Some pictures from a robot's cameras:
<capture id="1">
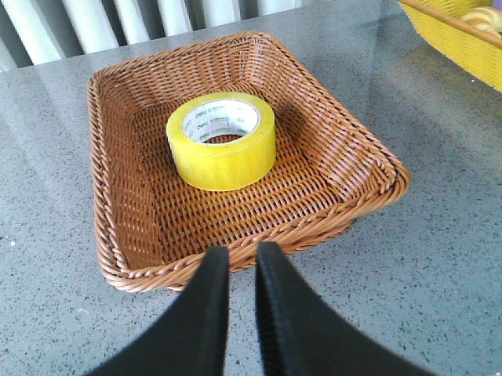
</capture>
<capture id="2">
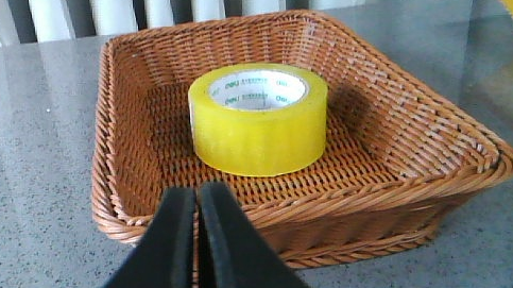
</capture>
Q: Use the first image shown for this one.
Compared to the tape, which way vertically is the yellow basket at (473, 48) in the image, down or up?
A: Up
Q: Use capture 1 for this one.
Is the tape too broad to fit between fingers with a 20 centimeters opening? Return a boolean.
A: False
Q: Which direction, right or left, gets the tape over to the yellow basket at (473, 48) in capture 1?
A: Right
